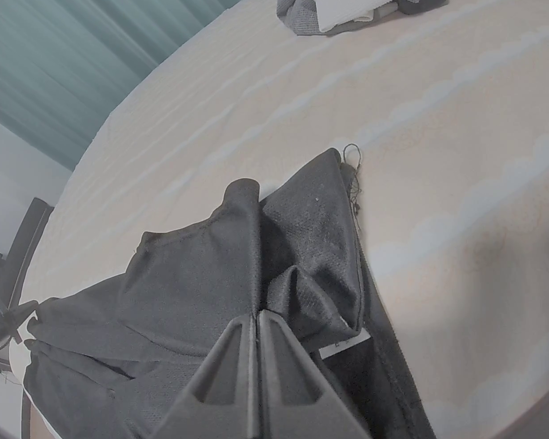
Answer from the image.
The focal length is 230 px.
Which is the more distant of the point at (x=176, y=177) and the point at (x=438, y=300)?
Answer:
point at (x=176, y=177)
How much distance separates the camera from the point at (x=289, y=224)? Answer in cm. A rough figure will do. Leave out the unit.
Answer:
13
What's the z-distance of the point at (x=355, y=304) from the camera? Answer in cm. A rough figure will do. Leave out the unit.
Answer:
10
